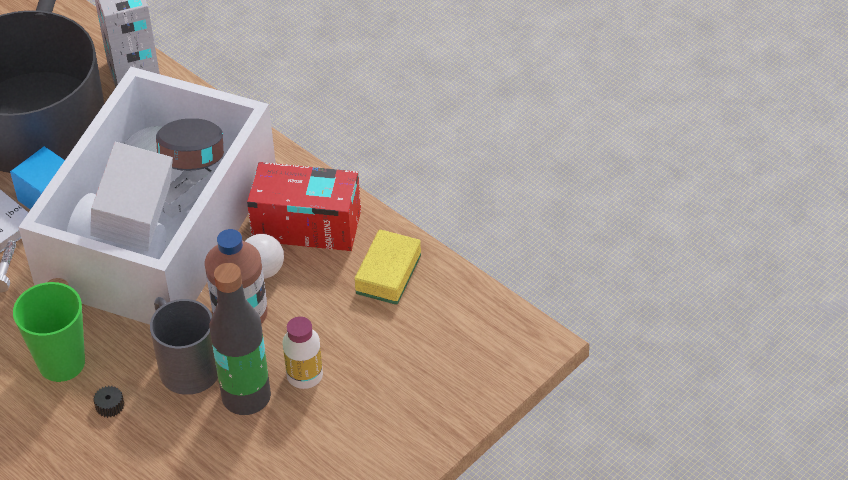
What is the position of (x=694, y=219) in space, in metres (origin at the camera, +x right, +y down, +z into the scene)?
(0.478, -0.036, 3.504)

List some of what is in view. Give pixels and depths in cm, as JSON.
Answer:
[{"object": "box", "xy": [131, 196], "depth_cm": 241.2}]

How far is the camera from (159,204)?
8.014 ft

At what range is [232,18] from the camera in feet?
12.710

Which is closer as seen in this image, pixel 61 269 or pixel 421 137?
pixel 61 269

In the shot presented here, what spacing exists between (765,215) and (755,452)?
0.511 meters

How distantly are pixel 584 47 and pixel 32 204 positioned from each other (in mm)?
1492

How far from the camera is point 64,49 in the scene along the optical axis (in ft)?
8.961

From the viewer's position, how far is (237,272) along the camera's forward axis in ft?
7.313

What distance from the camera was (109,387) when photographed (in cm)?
239.4

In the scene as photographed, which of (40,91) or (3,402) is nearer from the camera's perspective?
(3,402)

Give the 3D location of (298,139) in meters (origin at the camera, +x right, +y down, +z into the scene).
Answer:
(-0.231, -0.185, 3.656)

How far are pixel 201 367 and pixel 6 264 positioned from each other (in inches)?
12.89

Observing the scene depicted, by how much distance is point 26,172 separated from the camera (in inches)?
101.31

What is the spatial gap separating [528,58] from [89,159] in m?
1.415

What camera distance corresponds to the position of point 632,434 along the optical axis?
320.6 centimetres

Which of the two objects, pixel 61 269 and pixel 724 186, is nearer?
pixel 61 269

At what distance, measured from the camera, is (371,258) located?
250.0 centimetres
